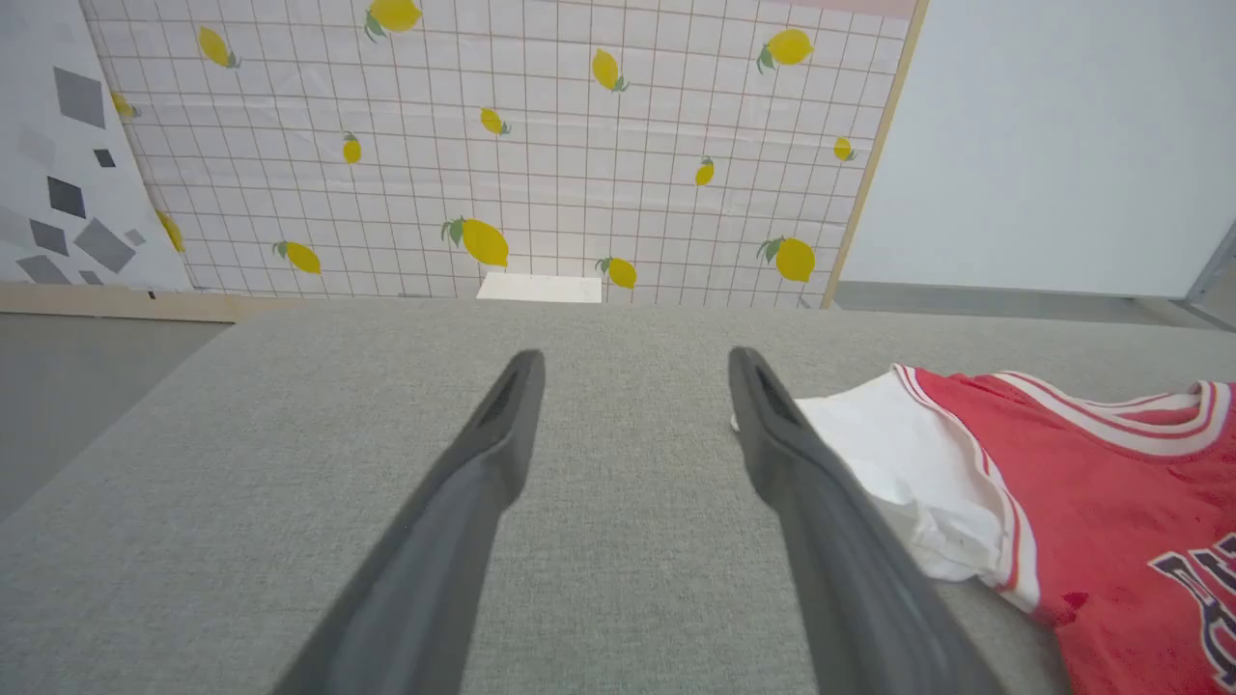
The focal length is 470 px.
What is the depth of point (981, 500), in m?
0.216
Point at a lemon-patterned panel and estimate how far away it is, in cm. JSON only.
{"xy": [482, 145], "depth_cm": 76.6}
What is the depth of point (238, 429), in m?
0.249
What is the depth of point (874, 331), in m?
0.380
